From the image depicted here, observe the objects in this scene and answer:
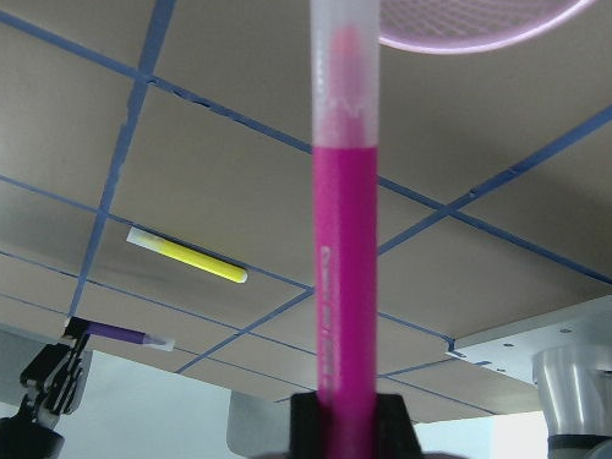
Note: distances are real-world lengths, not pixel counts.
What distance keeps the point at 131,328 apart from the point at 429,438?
3.019 feet

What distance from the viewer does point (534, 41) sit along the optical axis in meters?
0.28

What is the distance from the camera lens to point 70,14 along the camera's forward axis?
322 millimetres

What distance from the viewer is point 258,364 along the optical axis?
100.5cm

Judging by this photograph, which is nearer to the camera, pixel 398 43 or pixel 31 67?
pixel 398 43

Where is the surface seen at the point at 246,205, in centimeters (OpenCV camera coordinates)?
(-5.1, -2.1, 48.8)

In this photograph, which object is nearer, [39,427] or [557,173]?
[557,173]

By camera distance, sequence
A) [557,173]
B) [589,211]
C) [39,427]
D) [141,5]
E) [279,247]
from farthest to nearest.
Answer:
1. [39,427]
2. [279,247]
3. [589,211]
4. [557,173]
5. [141,5]

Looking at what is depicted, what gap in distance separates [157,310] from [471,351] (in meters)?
0.44

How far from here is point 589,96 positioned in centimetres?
30.5

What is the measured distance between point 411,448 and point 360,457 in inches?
0.83

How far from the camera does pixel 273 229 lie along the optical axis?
0.52 meters

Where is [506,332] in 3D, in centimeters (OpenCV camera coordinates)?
(21.3, 11.0, 60.6)

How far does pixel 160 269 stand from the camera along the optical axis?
2.191ft

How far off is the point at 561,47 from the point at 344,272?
0.21 m

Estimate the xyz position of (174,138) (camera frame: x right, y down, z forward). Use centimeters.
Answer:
(-9.7, -6.7, 41.7)

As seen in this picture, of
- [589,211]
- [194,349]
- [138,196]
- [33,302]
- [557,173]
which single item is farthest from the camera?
[194,349]

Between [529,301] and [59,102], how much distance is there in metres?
0.45

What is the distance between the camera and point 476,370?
779 mm

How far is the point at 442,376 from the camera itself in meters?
0.84

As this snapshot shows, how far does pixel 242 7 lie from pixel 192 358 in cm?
85.7

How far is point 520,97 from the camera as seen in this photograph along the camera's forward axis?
316mm

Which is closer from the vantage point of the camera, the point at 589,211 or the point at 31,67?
the point at 31,67
